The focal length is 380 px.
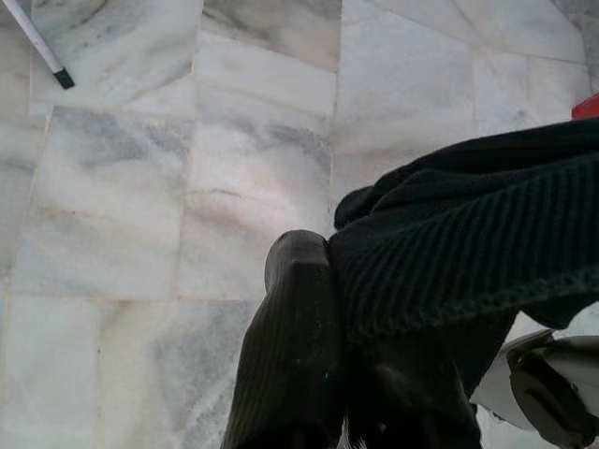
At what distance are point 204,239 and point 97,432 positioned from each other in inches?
14.10

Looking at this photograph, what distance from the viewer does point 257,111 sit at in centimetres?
79.3

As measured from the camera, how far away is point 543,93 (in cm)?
93.3

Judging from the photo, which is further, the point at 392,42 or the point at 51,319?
the point at 392,42

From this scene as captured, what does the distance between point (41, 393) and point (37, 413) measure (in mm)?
30

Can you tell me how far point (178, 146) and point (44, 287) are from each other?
1.126 ft

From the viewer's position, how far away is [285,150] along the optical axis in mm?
782

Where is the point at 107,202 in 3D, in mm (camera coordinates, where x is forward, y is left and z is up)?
(693, 363, 40)

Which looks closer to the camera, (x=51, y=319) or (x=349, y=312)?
(x=349, y=312)

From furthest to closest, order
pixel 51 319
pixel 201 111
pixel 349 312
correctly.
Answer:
pixel 201 111
pixel 51 319
pixel 349 312

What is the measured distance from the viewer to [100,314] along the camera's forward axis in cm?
65.0

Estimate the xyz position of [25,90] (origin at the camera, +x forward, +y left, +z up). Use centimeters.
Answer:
(71.8, 53.3, 25.7)

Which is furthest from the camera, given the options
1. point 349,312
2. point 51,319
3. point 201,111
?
point 201,111

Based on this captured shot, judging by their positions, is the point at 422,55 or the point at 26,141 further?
the point at 422,55

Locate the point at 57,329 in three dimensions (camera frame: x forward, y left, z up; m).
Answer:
(0.633, 0.417, -0.178)

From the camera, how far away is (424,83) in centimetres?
88.2

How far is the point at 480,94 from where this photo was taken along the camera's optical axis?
89.9 cm

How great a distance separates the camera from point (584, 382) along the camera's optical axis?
29.1 cm

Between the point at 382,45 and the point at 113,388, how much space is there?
2.952ft

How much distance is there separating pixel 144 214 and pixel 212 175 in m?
0.147

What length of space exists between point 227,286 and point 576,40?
1.079 metres

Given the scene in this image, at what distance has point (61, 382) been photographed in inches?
24.35

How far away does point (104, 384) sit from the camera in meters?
0.629
